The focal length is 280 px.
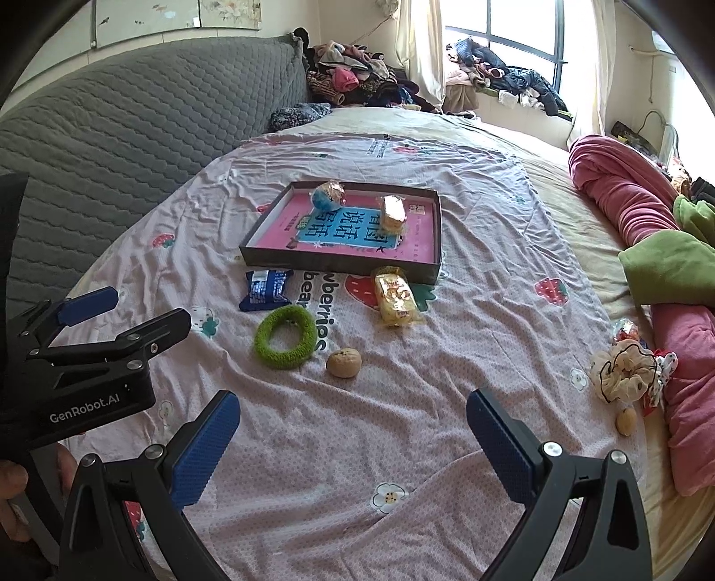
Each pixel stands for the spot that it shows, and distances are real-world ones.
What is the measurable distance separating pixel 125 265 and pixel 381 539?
24.49 inches

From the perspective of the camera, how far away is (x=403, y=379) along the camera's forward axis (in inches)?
10.50

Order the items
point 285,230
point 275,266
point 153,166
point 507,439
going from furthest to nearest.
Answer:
1. point 153,166
2. point 285,230
3. point 275,266
4. point 507,439

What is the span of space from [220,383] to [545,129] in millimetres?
3197

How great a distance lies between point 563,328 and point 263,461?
0.399m

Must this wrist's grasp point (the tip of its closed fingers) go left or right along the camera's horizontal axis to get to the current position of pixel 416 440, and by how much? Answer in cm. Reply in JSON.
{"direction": "right", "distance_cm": 5.6}

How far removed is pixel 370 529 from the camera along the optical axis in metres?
0.178

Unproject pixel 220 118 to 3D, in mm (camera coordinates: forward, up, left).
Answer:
(780, 765, 532)

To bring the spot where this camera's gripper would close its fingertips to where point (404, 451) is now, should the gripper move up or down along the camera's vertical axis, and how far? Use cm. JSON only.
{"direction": "down", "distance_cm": 8.9}

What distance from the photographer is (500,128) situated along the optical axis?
1.140 m

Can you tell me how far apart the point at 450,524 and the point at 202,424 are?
221mm

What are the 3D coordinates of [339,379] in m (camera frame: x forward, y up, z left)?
(0.273, -0.068, 0.016)

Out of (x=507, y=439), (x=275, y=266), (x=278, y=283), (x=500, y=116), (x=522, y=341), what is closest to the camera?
(x=507, y=439)

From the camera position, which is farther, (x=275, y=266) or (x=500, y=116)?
(x=500, y=116)

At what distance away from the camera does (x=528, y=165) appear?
0.731 metres

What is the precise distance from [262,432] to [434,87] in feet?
8.595

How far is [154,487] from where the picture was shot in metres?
0.048

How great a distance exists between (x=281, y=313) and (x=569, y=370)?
36.3 centimetres

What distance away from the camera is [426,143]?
76.8 centimetres

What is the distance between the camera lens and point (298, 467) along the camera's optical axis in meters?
0.212

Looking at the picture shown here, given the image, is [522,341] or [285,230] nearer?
[522,341]

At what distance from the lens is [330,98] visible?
136.2cm

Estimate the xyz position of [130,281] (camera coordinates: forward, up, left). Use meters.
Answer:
(0.391, 0.059, 0.427)

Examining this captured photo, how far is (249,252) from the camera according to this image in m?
0.400

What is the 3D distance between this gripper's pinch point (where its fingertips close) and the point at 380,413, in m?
0.132

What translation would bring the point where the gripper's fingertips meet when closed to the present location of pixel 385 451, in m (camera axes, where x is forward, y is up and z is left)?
(0.094, -0.088, -0.026)

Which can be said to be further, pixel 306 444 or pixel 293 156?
pixel 293 156
